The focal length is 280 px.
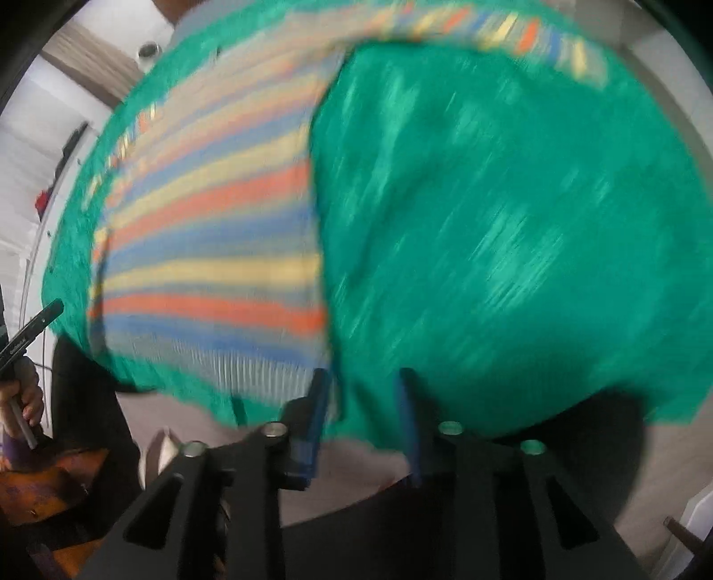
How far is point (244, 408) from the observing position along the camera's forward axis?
185 millimetres

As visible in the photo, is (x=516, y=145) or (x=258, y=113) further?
(x=258, y=113)

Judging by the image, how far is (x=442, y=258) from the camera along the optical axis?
12.7cm

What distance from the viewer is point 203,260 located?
169mm

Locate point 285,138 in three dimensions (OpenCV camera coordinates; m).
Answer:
(-0.051, -0.115, 0.158)

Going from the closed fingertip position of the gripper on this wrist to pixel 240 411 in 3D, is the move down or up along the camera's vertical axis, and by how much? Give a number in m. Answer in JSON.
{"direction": "down", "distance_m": 0.045}

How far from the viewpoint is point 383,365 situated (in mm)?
142

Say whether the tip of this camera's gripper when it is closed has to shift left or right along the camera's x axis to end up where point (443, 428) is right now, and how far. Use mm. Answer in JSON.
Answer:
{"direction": "right", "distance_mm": 25}

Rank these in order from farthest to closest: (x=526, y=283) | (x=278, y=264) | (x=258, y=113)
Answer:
(x=258, y=113) > (x=278, y=264) > (x=526, y=283)

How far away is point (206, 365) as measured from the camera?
0.185m

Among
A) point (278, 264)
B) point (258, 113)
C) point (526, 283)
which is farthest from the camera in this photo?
point (258, 113)

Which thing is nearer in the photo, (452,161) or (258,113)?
(452,161)

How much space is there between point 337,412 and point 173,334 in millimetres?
152

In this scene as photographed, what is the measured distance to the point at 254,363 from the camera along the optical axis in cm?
16.9

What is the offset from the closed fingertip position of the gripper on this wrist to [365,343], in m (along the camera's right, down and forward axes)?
(0.002, -0.017, 0.013)

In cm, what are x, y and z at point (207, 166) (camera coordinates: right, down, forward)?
(-12.5, -11.5, 17.9)

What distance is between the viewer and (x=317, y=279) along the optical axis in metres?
0.145

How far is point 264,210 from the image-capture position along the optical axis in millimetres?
154

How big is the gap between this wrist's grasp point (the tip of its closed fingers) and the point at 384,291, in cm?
4.5

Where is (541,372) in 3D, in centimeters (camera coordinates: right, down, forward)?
(9.4, 3.4, 11.6)

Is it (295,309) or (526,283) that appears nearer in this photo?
(526,283)

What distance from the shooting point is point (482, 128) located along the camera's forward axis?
0.129 meters

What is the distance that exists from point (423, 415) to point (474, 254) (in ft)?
0.261

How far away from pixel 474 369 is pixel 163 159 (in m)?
0.345

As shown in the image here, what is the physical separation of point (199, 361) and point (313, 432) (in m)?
0.154

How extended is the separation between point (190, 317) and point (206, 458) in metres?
0.151

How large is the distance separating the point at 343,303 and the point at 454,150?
0.108m
